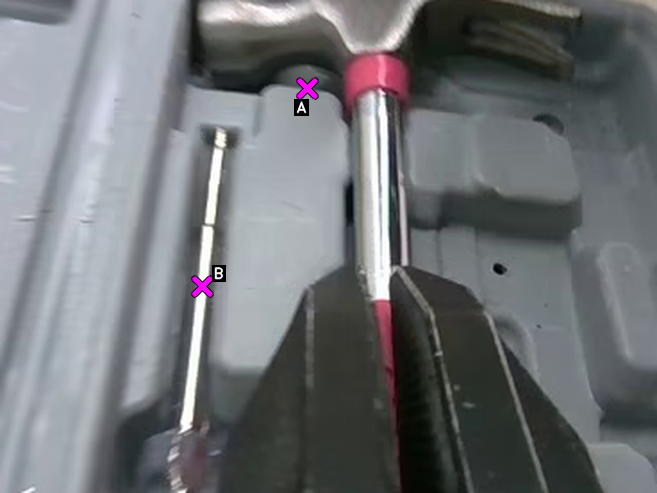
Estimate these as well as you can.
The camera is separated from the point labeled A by 148 millimeters.
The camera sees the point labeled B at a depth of 111 millimeters.
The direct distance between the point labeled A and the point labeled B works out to 56 millimeters.
